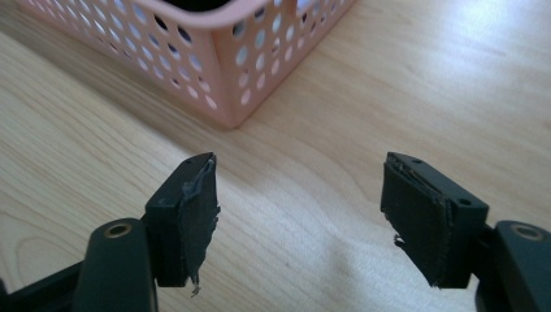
Q1. Give me the direct distance from the surface at (450, 272) to the surface at (179, 117).
A1. 17.0 centimeters.

Q2. When you look at this picture and think about how far things are from the camera, which would you say is nearer, the surface at (450, 272) or the surface at (374, 199)?
A2. The surface at (450, 272).

Q3. Which is closest to the camera between the surface at (179, 117) and the surface at (503, 16)?
A3. The surface at (179, 117).

Q4. Looking at this photo, what's the depth of the surface at (52, 220)?
A4. 15.7 centimeters.

Q5. distance camera the surface at (355, 91)
A5. 19.6 centimeters.

Q6. How far is the surface at (37, 183) from me, looking through this camera?
A6. 16.9 centimeters.

